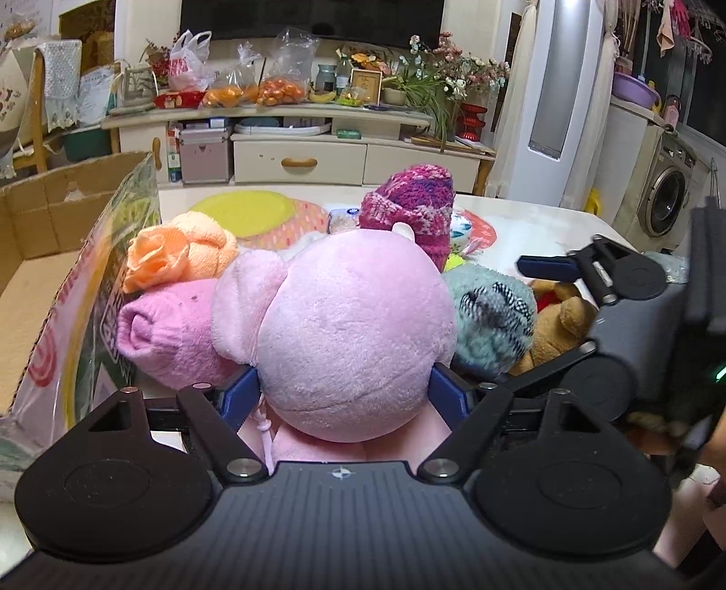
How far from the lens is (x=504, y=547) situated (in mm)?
44

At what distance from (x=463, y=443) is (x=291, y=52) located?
152.6 centimetres

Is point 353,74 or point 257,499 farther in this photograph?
point 353,74

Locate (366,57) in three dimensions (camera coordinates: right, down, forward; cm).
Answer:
(4.6, -105.5, 112.9)

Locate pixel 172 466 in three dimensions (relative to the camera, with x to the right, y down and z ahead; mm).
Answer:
(-38, 31, 60)

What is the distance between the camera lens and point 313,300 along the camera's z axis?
0.134m

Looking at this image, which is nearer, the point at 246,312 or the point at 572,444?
the point at 572,444

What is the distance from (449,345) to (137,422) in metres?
0.124

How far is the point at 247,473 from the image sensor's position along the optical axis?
63 millimetres

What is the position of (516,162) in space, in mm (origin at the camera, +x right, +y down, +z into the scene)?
(672, -637, 1230)

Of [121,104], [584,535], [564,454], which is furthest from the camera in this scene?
[121,104]

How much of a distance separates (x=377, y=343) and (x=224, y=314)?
0.222 ft

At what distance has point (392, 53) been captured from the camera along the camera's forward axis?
113.9cm

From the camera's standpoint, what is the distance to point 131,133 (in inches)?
41.40

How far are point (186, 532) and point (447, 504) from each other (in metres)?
0.046

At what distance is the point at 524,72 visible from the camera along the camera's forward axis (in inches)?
41.24

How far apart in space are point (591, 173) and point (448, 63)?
0.793m

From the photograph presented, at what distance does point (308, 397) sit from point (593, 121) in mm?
1660

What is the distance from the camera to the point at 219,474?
0.214ft

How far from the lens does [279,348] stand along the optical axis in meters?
0.134

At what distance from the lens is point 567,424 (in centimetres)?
8.3

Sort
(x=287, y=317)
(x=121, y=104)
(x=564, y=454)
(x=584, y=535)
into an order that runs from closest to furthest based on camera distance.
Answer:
(x=584, y=535)
(x=564, y=454)
(x=287, y=317)
(x=121, y=104)

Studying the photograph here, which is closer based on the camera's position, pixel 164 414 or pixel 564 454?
pixel 564 454
